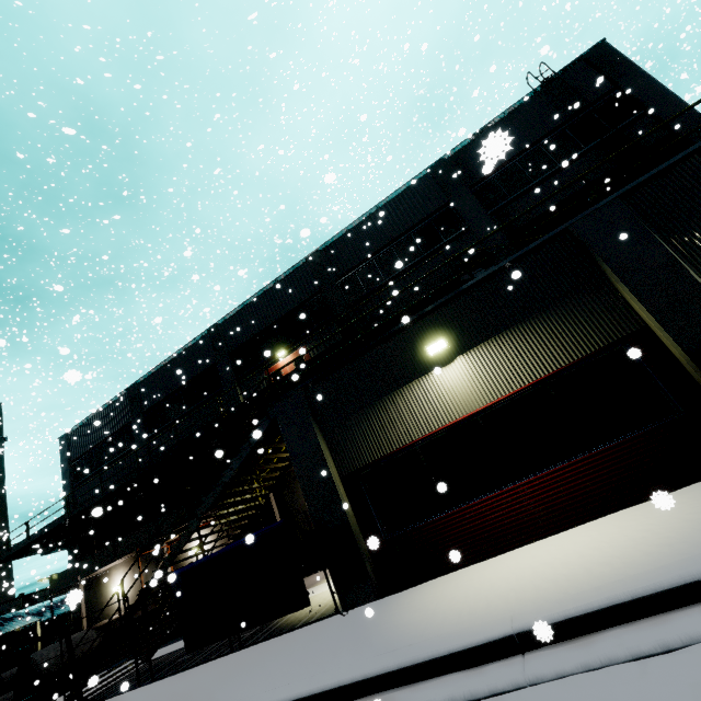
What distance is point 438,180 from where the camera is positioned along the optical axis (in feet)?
57.8

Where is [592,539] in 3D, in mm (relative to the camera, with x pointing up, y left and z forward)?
(-2733, -3494, 5070)

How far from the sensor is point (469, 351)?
7.72 meters

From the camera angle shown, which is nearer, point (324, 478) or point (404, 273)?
point (324, 478)

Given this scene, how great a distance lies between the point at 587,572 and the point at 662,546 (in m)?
0.85

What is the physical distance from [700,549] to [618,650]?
4.83ft

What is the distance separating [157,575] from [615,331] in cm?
1089

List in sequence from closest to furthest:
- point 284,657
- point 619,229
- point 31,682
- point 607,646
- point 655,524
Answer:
point 607,646 < point 655,524 < point 284,657 < point 619,229 < point 31,682

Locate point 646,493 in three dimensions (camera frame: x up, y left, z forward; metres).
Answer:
(-2.45, -5.07, 6.00)

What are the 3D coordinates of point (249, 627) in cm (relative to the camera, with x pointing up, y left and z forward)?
(-662, 243, 839)

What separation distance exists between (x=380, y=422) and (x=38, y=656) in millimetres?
19224

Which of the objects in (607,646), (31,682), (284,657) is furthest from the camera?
(31,682)

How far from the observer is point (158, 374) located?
2383 centimetres

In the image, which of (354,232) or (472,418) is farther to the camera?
(354,232)

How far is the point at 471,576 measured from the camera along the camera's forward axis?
5.79 metres

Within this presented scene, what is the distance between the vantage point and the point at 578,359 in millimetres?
6816

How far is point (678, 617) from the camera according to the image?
3.05 meters

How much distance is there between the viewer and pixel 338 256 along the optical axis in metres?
19.5

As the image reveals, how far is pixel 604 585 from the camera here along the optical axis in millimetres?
3600

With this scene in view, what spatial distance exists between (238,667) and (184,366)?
62.3 feet

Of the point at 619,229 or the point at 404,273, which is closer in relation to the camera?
the point at 619,229

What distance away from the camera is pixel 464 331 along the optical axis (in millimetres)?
7848

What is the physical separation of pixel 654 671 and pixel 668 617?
0.62 meters
